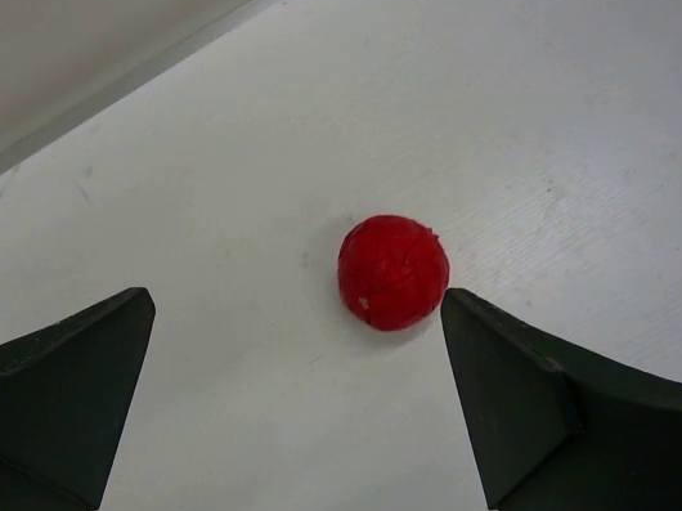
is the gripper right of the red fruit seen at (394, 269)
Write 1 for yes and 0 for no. 0
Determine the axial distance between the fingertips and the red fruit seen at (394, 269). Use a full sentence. Only counting the approach direction, the red fruit seen at (394, 269) is forward of the fingertip plane by 8.4 centimetres.
